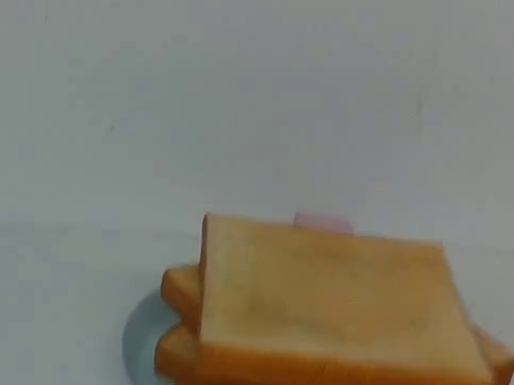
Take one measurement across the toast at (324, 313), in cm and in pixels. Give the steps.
Real size ≈ 11.6 cm
Edges: (202, 298), (472, 333)
Size in the image = √((472 − 202)² + (333 − 298)²) = 272 px
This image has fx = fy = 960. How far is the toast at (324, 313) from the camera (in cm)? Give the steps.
Depth = focal length × real size ÷ size in the image = 960 × 11.6 ÷ 272 = 40.9 cm
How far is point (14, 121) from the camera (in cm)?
57.3
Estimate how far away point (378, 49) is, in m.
0.577
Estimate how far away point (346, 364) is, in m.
0.386
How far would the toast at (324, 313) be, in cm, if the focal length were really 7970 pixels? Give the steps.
Depth = focal length × real size ÷ size in the image = 7970 × 11.6 ÷ 272 = 339.9 cm
